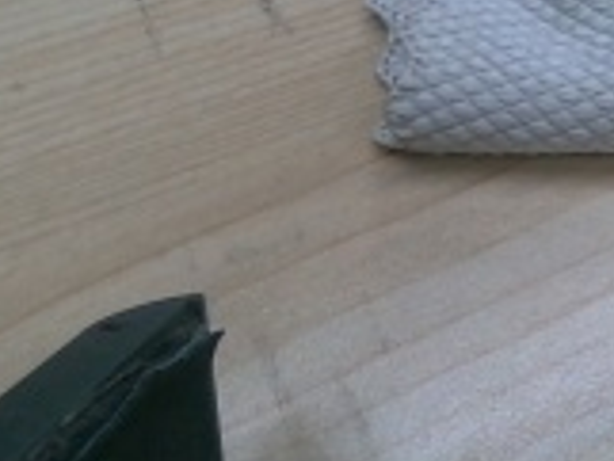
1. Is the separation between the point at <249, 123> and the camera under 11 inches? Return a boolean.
true
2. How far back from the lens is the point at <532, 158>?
The distance from the camera to the point at <532, 158> is 5.3 inches.
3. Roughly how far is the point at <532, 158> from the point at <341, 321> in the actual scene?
The estimated distance from the point at <341, 321> to the point at <532, 158> is 1.6 inches.
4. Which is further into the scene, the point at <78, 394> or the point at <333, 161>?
For the point at <78, 394> versus the point at <333, 161>, the deeper object is the point at <333, 161>.
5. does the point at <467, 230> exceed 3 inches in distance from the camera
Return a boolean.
true
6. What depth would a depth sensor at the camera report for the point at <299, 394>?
Seen from the camera, the point at <299, 394> lies at a depth of 4.8 inches.
